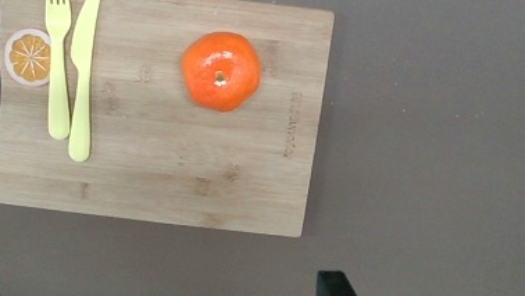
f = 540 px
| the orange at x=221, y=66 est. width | 7cm |
